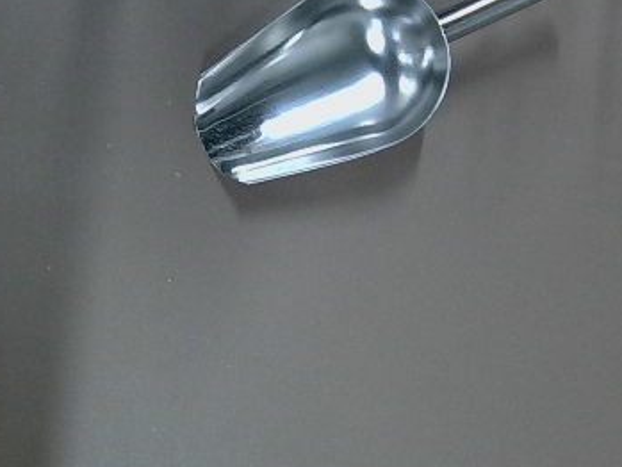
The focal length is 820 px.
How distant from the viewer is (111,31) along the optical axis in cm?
48.6

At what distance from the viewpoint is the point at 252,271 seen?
49.1cm

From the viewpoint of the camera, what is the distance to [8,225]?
1.543 feet

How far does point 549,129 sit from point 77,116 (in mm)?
289

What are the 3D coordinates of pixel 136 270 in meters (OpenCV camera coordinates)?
(-0.103, 0.022, 0.480)

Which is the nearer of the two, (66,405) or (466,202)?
(66,405)

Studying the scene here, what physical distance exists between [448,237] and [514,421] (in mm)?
118

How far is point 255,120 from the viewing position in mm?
481

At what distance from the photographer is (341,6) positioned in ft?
1.56

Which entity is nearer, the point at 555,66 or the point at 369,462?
the point at 369,462

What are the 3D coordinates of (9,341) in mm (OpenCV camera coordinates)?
(-175, 63, 466)

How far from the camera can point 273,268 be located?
0.49 metres

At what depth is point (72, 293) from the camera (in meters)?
0.47

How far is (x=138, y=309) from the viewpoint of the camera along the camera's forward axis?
479mm

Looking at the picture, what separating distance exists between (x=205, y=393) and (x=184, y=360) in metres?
0.02

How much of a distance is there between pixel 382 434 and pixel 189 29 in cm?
26.9

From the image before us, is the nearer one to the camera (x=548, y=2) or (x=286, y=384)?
(x=286, y=384)

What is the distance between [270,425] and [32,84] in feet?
0.81

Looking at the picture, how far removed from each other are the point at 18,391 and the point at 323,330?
18.2 centimetres

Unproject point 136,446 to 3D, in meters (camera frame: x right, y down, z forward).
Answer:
(-0.102, 0.125, 0.474)

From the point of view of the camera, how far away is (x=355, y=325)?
0.50 m
